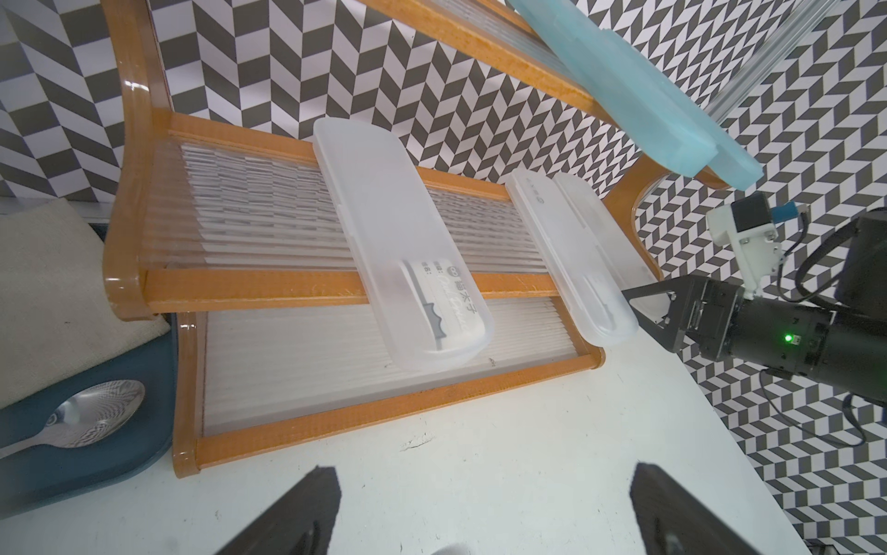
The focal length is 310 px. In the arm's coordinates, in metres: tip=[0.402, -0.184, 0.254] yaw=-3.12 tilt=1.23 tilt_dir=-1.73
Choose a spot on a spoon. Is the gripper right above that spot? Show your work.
Spoon: at (100, 409)
Spot straight below the gripper: (343, 544)
Offset right in the picture ≈ -0.184 m
Offset up in the picture ≈ 0.064 m
Picture right, in the arm's axes = (cos(yaw), sin(yaw)) = (cos(-3.12), sin(-3.12)) = (-1.000, -0.022)
Picture up, in the arm's axes = (-sin(yaw), cos(yaw)) = (0.022, -1.000)
Move = offset right · picture right + offset up · picture up = -0.184 · (-1.000, -0.022) + 0.064 · (0.022, -1.000) = (0.185, -0.060) m
New position = tip + move = (0.402, -0.184) + (0.185, -0.060) = (0.587, -0.244) m
Distance to move = √(0.185² + (-0.060)²) = 0.194 m
Lined up (within 0.02 m)? 0.194 ≥ 0.02, so no
